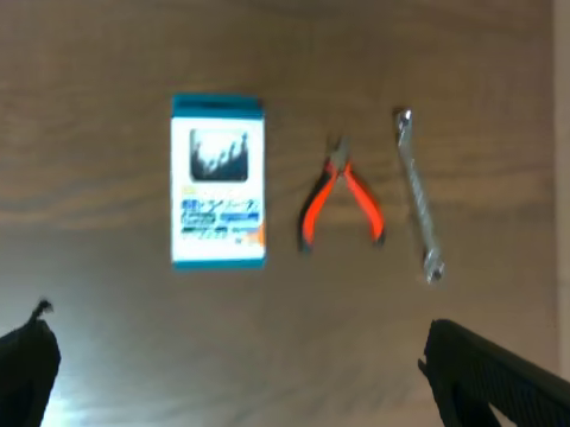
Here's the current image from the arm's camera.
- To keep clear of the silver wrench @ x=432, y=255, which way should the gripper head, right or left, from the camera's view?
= left
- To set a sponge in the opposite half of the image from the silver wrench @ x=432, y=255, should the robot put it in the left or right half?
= left
